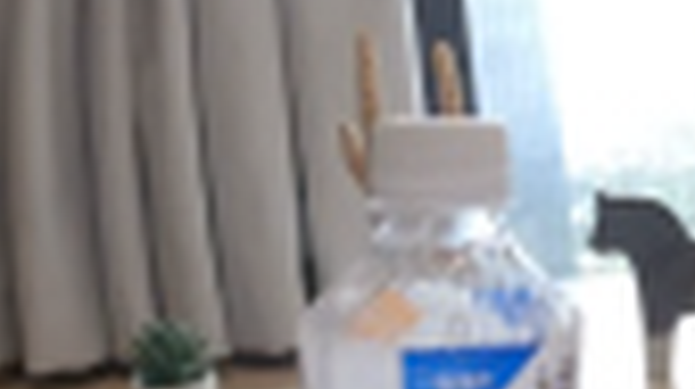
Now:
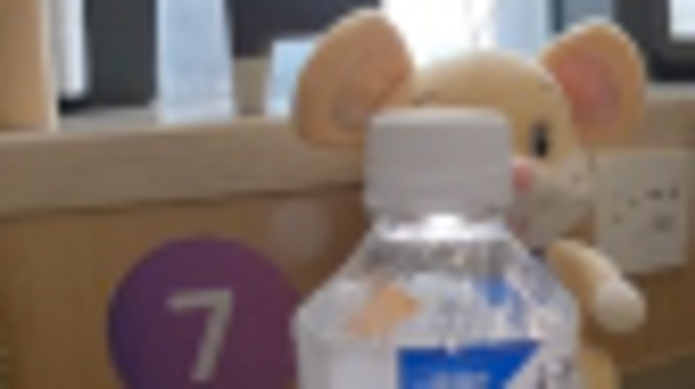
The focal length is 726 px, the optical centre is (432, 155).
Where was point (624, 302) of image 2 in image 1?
out of view
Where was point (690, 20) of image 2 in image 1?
out of view
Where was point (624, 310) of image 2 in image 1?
out of view
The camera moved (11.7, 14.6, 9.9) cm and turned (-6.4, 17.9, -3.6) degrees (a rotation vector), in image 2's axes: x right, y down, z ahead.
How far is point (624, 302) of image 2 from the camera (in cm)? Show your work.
Same point in image 1: out of view, so can't triangulate
Depth ≈ 38.6 cm
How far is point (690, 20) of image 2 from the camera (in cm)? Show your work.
Same point in image 1: out of view, so can't triangulate
Depth ≈ 124.6 cm
